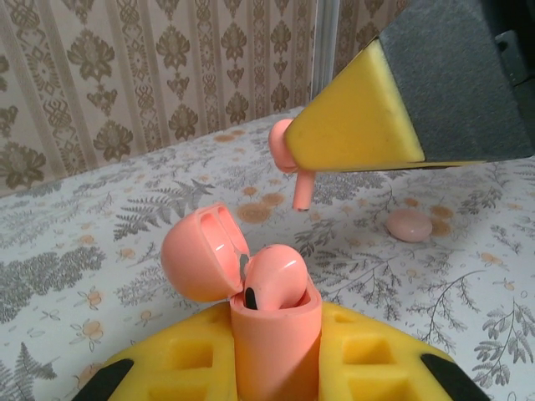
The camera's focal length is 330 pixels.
| the pale pink flat disc measured width (meters) | 0.049 |
| shallower of the pale pink flat disc and the charging case | charging case |
